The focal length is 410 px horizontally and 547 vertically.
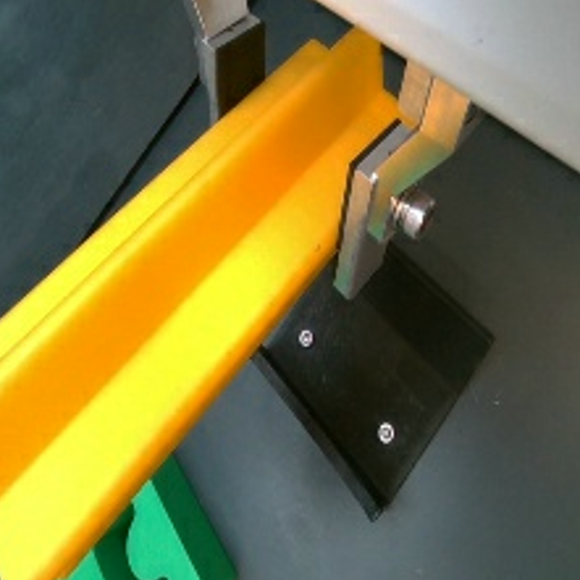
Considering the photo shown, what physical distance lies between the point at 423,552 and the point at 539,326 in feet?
0.438

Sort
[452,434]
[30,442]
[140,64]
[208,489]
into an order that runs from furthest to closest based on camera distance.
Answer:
[140,64] → [208,489] → [452,434] → [30,442]

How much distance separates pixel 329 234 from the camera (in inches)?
5.20

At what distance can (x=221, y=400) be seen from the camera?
32.8 cm

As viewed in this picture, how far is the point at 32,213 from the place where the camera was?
1.250ft

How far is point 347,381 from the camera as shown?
0.975 ft

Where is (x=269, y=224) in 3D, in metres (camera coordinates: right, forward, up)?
(-0.007, 0.127, 0.015)

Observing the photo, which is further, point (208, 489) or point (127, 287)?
point (208, 489)

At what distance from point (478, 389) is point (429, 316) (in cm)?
5.1

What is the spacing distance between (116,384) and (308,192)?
0.073 m

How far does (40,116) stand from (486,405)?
0.414m

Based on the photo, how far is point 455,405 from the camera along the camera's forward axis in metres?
0.281

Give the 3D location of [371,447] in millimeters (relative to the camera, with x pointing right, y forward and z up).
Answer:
(55, 282, -80)

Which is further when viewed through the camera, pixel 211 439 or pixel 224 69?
pixel 211 439

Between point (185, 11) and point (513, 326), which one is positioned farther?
point (185, 11)

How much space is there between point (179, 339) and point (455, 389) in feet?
0.712

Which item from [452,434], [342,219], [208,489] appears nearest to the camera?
[342,219]

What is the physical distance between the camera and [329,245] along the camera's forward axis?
132 mm

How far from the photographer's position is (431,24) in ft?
0.213

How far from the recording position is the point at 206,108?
0.404m

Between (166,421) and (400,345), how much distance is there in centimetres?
21.7

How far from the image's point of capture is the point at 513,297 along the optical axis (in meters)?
0.287

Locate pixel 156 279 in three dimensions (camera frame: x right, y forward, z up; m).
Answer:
(-0.037, 0.112, 0.002)
